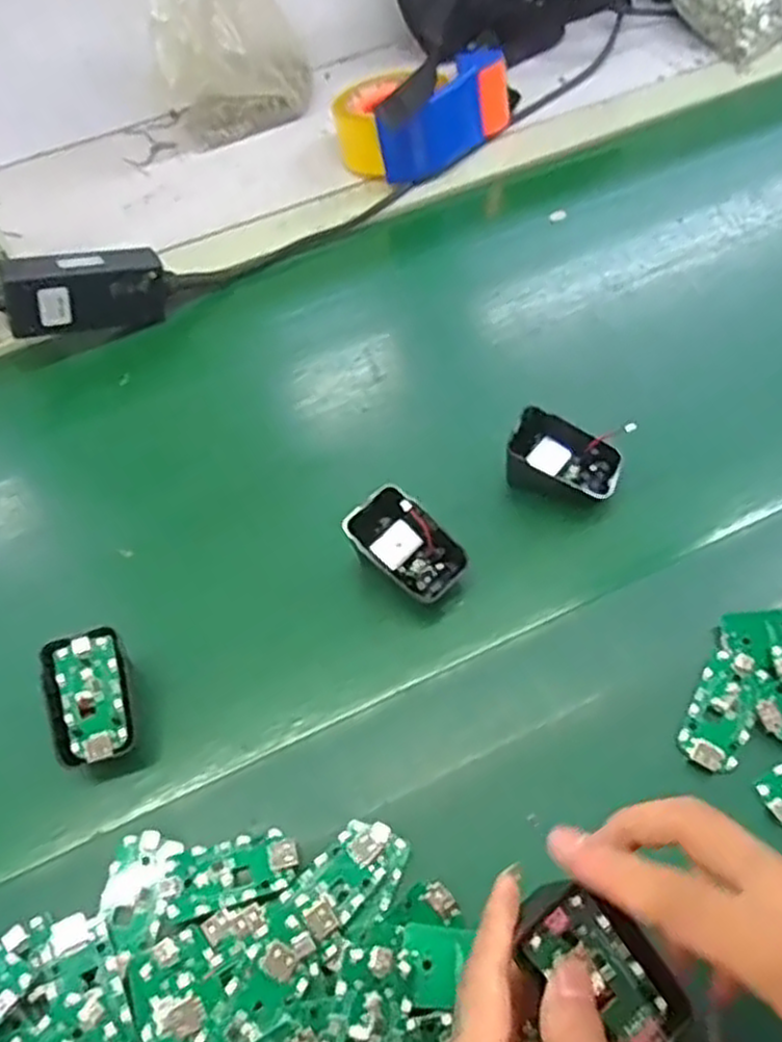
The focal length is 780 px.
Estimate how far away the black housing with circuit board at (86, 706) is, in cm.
42.3
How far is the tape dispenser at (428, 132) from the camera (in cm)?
70.8
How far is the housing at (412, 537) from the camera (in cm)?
45.5
